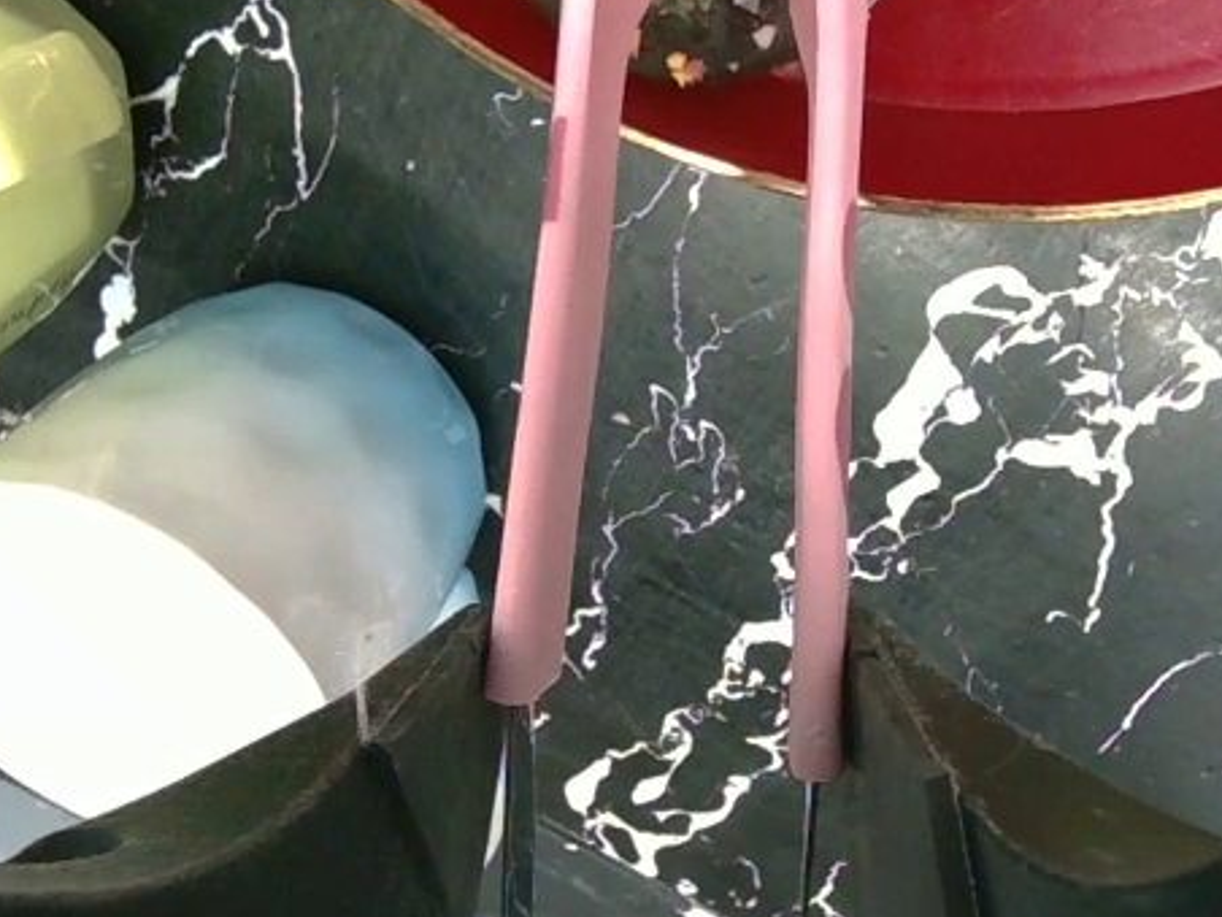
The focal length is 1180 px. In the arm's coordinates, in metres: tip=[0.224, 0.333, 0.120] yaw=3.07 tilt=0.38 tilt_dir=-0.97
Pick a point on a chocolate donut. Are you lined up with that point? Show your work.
Chocolate donut: at (712, 36)
Spot straight below the gripper: (806, 305)
Offset right in the picture ≈ -0.010 m
Offset up in the picture ≈ 0.058 m
Picture right, in the arm's axes = (cos(yaw), sin(yaw)) = (cos(3.07), sin(3.07)) = (-0.997, 0.072)
Picture up, in the arm's axes = (-sin(yaw), cos(yaw)) = (-0.072, -0.997)
Move = offset right × picture right + offset up × picture up = -0.010 × (-0.997, 0.072) + 0.058 × (-0.072, -0.997) = (0.006, -0.059) m
Goal = tip + move = (0.224, 0.333) + (0.006, -0.059) = (0.230, 0.274) m
Length of the move = √(0.006² + (-0.059)²) = 0.059 m
Lined up (within 0.02 m)? 0.059 ≥ 0.02, so no
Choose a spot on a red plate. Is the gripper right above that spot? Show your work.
Red plate: at (1199, 17)
Spot straight below the gripper: (806, 305)
Offset right in the picture ≈ 0.063 m
Offset up in the picture ≈ 0.059 m
Picture right, in the arm's axes = (cos(yaw), sin(yaw)) = (cos(3.07), sin(3.07)) = (-0.997, 0.072)
Picture up, in the arm's axes = (-sin(yaw), cos(yaw)) = (-0.072, -0.997)
Move = offset right × picture right + offset up × picture up = 0.063 × (-0.997, 0.072) + 0.059 × (-0.072, -0.997) = (-0.067, -0.054) m
Goal = tip + move = (0.224, 0.333) + (-0.067, -0.054) = (0.157, 0.279) m
Length of the move = √((-0.067)² + (-0.054)²) = 0.086 m
Lined up (within 0.02 m)? 0.086 ≥ 0.02, so no
